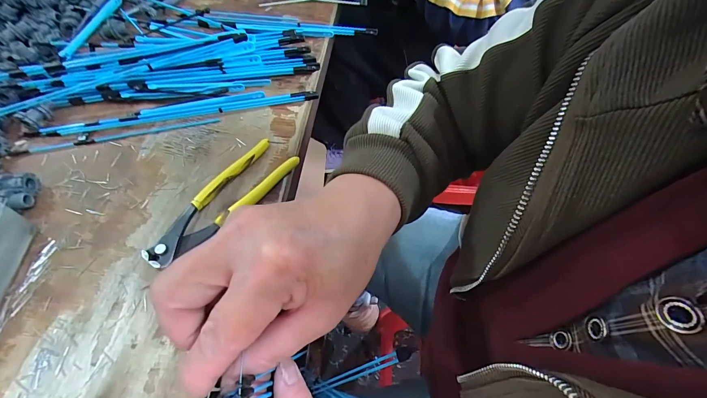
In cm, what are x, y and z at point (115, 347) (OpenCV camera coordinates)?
(-18.7, 11.7, 24.9)

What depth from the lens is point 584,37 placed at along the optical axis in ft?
0.544

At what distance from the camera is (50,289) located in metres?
0.270

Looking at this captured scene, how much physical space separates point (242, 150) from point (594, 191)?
0.329 meters

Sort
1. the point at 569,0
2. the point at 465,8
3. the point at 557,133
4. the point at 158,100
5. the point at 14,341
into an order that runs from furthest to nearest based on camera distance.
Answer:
the point at 465,8 > the point at 158,100 > the point at 14,341 > the point at 569,0 > the point at 557,133

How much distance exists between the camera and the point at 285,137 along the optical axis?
0.369 meters

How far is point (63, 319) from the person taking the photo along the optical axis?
10.11 inches

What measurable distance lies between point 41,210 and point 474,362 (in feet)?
1.369

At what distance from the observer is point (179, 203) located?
32.0 centimetres

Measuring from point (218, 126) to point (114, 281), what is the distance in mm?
195

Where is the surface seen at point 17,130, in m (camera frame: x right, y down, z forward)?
(-0.392, -0.079, 0.369)

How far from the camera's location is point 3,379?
234 millimetres

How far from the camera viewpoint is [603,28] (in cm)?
15.7

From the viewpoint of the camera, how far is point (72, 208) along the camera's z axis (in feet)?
1.029

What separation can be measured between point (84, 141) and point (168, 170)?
0.113m

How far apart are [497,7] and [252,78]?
0.366 meters

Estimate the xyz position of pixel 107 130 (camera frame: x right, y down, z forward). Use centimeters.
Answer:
(-28.5, -8.0, 36.7)

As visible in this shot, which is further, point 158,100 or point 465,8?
point 465,8

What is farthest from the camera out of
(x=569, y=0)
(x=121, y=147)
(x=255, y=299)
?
(x=121, y=147)

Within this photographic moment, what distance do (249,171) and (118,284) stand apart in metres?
0.155

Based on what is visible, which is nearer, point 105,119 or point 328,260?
point 328,260

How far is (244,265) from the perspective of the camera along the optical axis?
0.416 ft

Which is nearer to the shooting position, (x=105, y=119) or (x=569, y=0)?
(x=569, y=0)
